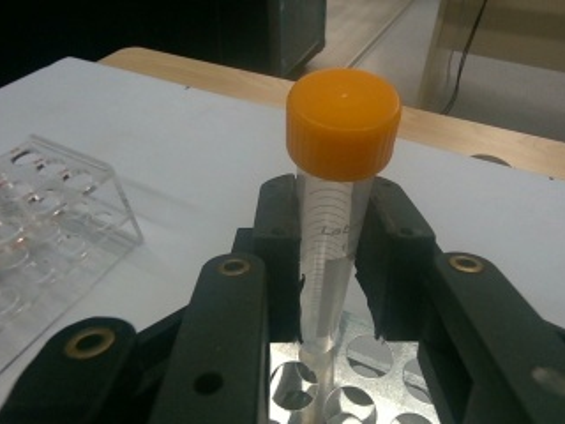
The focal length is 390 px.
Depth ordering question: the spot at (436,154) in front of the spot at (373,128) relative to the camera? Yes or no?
No.

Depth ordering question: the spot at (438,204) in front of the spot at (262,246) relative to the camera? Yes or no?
No.

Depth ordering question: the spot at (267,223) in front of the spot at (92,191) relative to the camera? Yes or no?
Yes.

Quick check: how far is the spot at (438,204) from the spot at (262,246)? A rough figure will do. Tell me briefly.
Just about 28 centimetres.

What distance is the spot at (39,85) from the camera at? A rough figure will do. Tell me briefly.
48 centimetres or so.

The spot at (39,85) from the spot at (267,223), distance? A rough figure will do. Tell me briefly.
Somewhere around 52 centimetres.

